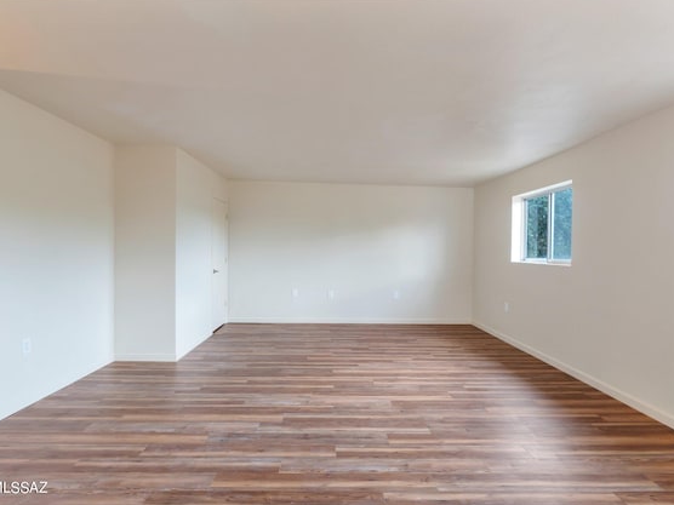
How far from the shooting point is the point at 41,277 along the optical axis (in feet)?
9.32

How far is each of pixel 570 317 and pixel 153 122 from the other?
4425 millimetres

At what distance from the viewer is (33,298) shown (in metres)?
2.75

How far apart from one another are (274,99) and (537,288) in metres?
3.68

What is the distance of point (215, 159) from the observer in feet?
14.2

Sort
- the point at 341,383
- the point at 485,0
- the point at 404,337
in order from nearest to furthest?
the point at 485,0
the point at 341,383
the point at 404,337

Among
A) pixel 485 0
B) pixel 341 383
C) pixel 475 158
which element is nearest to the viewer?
pixel 485 0

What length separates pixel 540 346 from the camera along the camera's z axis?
4.22 m

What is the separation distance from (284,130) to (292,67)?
1.16 metres

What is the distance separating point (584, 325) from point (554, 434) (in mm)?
1479

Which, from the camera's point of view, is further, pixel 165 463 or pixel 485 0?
pixel 165 463

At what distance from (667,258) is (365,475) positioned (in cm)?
265

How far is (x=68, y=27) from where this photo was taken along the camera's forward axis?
1.67m

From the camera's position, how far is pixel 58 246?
3.03 m

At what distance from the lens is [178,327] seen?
3902mm

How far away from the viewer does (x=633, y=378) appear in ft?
9.57

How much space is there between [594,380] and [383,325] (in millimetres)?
3062

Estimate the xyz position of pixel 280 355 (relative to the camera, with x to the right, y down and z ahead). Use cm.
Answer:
(-67, 122, 417)

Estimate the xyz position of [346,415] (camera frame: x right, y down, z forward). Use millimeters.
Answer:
(66, 1235, 2672)

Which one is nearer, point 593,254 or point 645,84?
point 645,84

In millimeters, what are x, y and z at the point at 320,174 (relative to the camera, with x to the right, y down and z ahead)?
(-247, -1147, 5234)

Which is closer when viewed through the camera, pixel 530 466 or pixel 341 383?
pixel 530 466

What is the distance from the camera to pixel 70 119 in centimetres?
300
